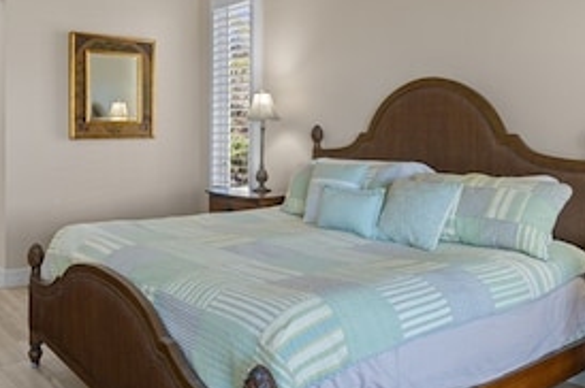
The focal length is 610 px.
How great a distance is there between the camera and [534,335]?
265 centimetres

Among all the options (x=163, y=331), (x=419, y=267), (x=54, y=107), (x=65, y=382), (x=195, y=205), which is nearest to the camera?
(x=163, y=331)

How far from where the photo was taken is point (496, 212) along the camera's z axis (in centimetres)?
299

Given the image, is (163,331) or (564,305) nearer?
(163,331)

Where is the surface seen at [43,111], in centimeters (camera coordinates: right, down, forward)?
(-206, -68, 474)

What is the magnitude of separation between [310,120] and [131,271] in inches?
101

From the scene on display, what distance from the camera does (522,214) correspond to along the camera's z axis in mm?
2919

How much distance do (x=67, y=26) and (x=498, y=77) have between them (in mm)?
3374

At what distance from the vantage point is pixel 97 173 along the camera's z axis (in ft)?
16.8

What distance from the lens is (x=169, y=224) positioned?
3.37 meters

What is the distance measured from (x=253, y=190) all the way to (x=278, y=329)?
3.27 meters

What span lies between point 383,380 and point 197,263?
842mm

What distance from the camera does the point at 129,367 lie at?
2.30 metres

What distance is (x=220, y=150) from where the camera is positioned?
5.58 m

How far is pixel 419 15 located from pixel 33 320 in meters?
2.96

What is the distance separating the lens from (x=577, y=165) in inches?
129

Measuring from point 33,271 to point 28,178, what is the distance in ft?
5.86

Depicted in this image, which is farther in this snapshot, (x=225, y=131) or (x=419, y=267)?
(x=225, y=131)

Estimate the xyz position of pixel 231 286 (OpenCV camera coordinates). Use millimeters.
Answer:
(-222, 313, 2118)

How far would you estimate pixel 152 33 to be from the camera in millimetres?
5325

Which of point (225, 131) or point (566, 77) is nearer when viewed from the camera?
point (566, 77)

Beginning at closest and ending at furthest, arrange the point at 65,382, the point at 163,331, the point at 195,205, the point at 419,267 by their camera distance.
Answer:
the point at 163,331 → the point at 419,267 → the point at 65,382 → the point at 195,205

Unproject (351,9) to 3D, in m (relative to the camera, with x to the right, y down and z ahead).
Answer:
(0.40, -1.34, 4.32)
